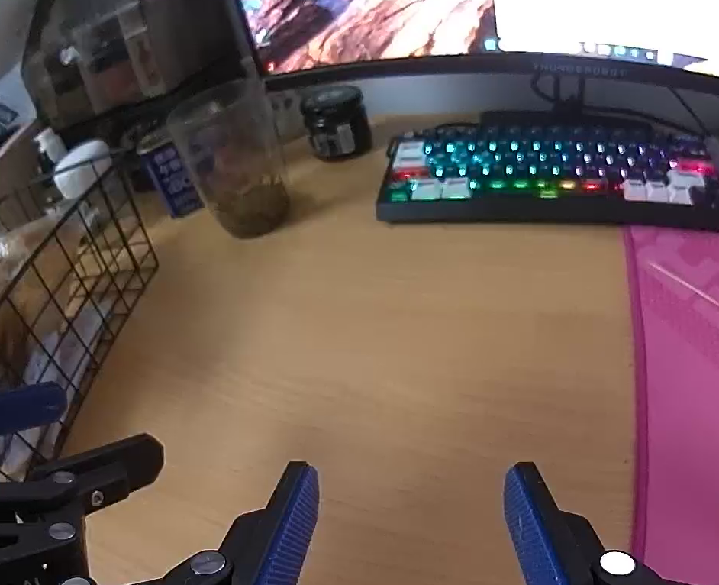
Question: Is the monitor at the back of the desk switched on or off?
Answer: Switched on

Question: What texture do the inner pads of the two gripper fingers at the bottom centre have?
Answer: The pads are covered in fine ridges.

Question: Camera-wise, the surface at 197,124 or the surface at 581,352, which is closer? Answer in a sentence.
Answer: It looks like the surface at 581,352 is nearer.

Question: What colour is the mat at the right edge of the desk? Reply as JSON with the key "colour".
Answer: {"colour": "pink"}

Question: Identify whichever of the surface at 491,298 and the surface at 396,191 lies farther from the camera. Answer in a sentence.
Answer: The surface at 396,191 is the farther one.

